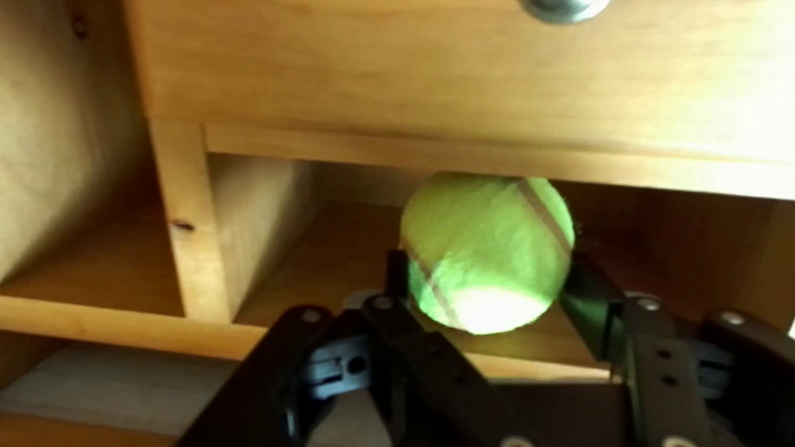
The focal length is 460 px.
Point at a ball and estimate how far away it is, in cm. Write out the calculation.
Pixel: (487, 249)
Edge pixels: (406, 250), (571, 259)
Apparent span = √((571 − 406)² + (259 − 250)²) = 165 px
Physical span ≈ 5.6 cm
Distance from the camera = focal length × physical span / apparent span = 460 × 5.6 / 165 = 15.6 cm
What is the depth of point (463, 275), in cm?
15.0
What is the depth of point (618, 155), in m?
0.133
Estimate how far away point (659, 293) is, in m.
0.222
